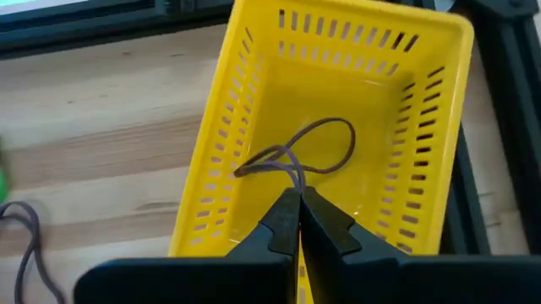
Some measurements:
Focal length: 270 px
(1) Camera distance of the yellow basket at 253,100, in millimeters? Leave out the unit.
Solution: 174
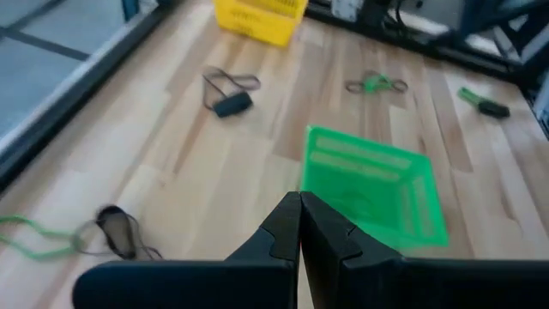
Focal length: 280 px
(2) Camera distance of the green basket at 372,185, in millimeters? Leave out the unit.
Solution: 358
